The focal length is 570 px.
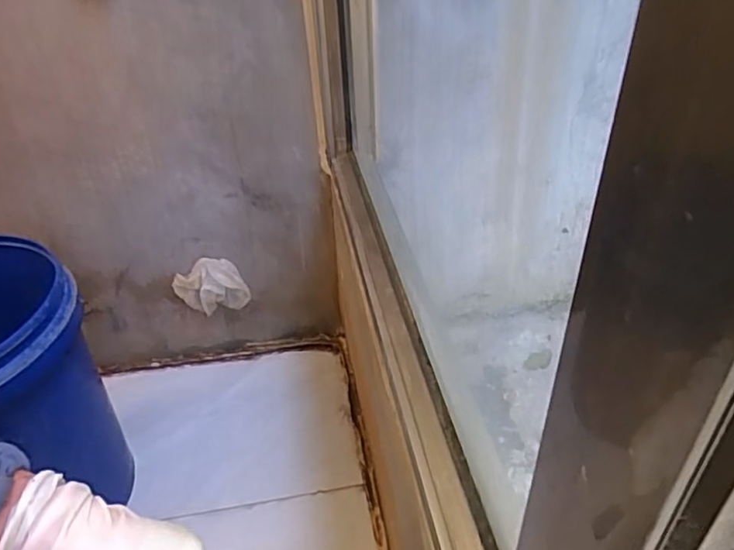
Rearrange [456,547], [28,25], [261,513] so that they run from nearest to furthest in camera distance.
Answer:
1. [456,547]
2. [28,25]
3. [261,513]

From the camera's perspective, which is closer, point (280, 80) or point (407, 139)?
point (280, 80)

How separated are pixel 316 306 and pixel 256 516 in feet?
1.209

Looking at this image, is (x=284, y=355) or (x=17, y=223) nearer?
(x=17, y=223)

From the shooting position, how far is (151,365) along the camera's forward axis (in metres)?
1.041

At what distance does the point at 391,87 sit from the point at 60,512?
28.77 inches

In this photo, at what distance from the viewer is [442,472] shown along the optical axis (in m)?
0.419

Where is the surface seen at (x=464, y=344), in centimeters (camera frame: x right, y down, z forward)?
(18.6, 13.2, 107.8)

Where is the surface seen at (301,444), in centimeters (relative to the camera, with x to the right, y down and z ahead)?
(-10.3, 26.9, 90.4)

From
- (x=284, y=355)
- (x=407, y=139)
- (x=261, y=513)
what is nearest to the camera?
(x=261, y=513)

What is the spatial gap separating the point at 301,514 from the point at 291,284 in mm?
381

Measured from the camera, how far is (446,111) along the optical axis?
0.917m

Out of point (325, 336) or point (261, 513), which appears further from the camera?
point (325, 336)

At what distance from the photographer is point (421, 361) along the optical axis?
1.617ft

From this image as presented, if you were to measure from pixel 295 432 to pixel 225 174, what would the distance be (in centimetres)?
42.5

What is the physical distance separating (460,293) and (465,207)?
0.181m

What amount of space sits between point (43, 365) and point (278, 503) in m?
0.381

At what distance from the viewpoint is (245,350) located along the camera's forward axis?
3.474ft

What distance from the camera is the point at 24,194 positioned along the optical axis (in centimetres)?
85.1

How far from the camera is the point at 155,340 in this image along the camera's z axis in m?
1.024

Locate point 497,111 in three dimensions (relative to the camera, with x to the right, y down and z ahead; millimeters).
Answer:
(212, -266, 924)

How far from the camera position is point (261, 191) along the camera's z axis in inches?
35.82

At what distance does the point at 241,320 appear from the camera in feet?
3.388
